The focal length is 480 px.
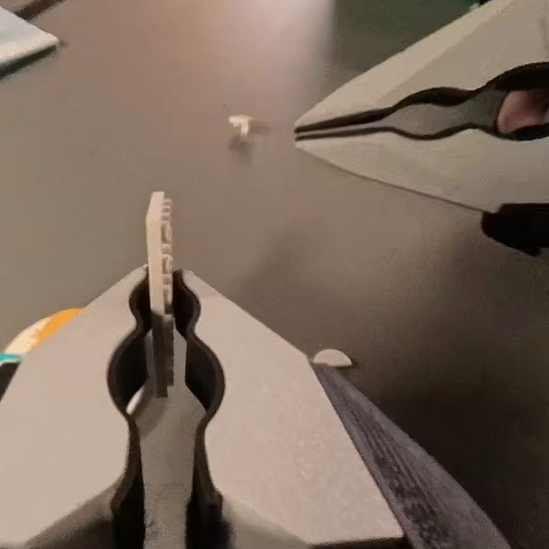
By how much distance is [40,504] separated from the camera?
0.060 metres

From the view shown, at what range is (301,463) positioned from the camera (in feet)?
0.247

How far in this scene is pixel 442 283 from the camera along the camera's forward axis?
0.796 feet

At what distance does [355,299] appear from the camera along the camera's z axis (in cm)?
23.3

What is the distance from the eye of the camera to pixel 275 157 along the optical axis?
0.295 m

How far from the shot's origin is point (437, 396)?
20.5 cm

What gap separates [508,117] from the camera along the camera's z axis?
0.726ft

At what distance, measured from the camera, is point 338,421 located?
0.278ft
